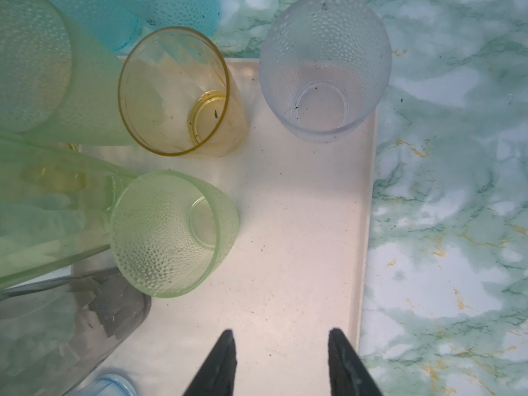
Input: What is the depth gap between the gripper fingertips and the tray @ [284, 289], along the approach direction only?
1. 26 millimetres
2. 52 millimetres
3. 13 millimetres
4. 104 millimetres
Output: 4
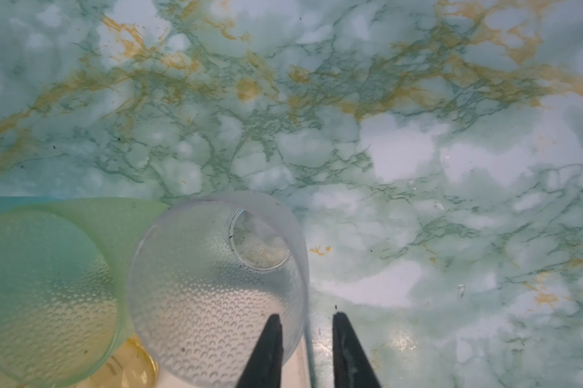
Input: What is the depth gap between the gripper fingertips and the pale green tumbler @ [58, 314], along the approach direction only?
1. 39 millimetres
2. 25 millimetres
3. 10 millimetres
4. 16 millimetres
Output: 1
